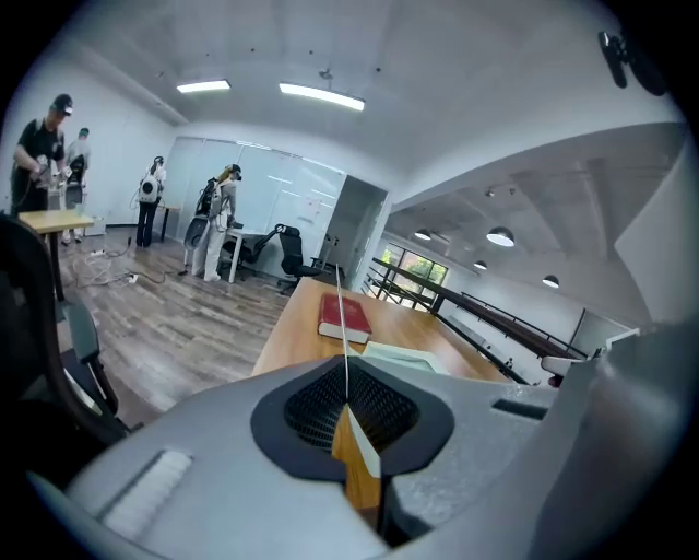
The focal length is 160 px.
Pixel <267, 282> sits 263 cm from the camera.
Pixel <353, 269> sits 381 cm from the camera.
Pixel <489, 338> sits 484 cm from the camera.
Pixel <307, 255> sits 310 cm from the camera.
Pixel <276, 336> sits 41 cm from the camera.
Pixel <448, 162> sits 160 cm from the camera.
The range from the camera to pixel <326, 159> is 270 cm.
The distance of pixel <326, 159> from pixel <276, 336> is about 330 cm.
